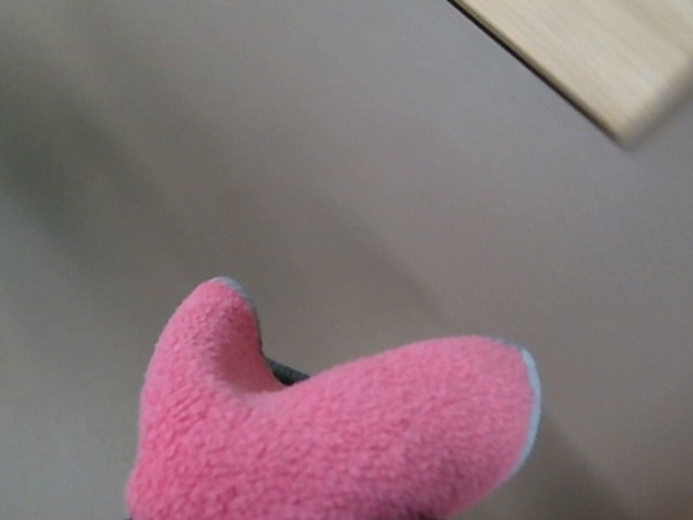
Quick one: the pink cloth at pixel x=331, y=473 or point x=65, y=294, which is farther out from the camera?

Point x=65, y=294

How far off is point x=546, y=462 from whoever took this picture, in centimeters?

35.5 centimeters

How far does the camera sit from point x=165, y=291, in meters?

0.469 meters

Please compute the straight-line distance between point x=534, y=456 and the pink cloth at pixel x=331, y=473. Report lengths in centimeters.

29.7 centimeters

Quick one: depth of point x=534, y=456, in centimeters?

35.8 centimeters

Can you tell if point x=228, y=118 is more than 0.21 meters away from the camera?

Yes

